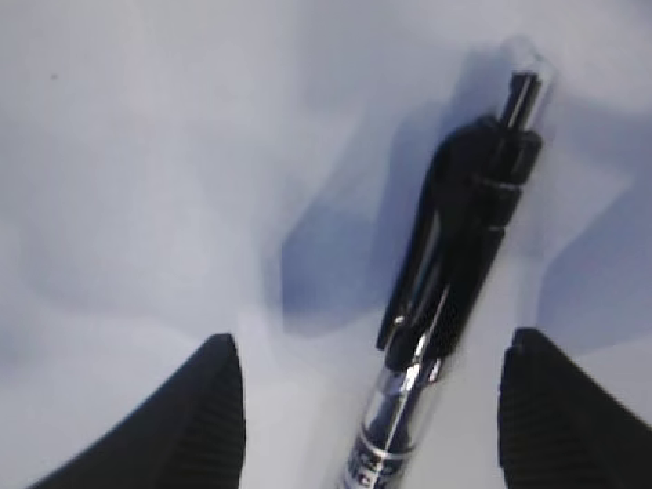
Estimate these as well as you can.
(1) Where does the pen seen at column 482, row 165 sit, left or right, with respect to the gripper?
Solution: I'm going with right.
(2) How far do you have to raise or lower the gripper, in its own frame, to point straight at the pen (mm)?
Solution: It's 35 millimeters up.
(3) Tell me the distance from the viewpoint to the pen. In mm, please.
Solution: Around 109 millimeters.
